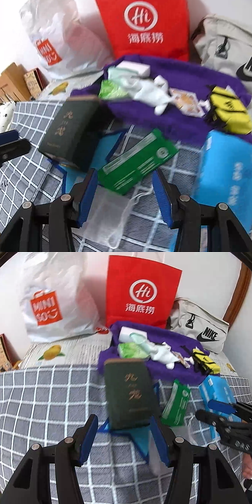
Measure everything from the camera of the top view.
What's the depth of the blue tissue pack at (230, 174) in this frame? Answer: From where the picture was taken, the blue tissue pack at (230, 174) is about 4.3 inches away.
From where the camera stands, is the white soft toy at (151, 90) or the purple towel at (188, 75) closer? Answer: Measured from the camera, the closer of the white soft toy at (151, 90) and the purple towel at (188, 75) is the white soft toy.
the camera and the surface at (139, 74) more than 20 inches apart? Return a boolean. Answer: false
What's the camera depth reading for the green packet at (111, 89)? Answer: The z-distance from the camera to the green packet at (111, 89) is 10.8 inches.
